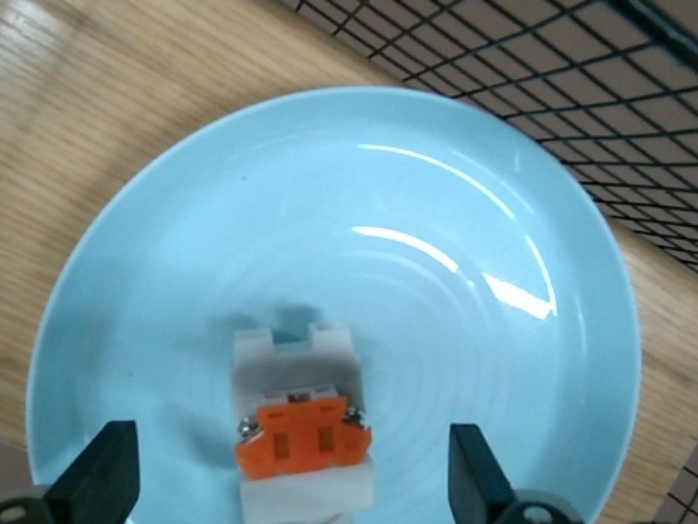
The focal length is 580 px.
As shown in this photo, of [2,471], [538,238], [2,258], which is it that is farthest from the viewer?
[2,471]

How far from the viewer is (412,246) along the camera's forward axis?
0.181 m

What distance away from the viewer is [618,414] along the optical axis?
20.0 cm

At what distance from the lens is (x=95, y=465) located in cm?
12.7

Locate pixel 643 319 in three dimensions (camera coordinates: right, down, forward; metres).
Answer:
(0.107, 0.021, 0.214)

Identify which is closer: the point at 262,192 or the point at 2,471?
the point at 262,192

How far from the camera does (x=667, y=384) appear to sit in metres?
0.221

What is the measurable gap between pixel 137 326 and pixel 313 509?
7.1cm

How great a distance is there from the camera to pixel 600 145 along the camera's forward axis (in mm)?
170

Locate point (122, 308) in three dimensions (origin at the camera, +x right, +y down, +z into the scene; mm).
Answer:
(-64, 13, 161)

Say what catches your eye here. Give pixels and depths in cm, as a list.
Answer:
- red button (298, 444): 15.2 cm

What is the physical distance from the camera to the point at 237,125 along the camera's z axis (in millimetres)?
150

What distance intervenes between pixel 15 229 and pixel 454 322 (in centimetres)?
13.5

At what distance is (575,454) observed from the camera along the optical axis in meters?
0.205

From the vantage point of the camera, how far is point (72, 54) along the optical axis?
0.152 metres

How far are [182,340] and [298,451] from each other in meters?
0.048

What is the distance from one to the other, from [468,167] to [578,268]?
2.05 inches

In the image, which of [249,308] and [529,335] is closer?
[249,308]
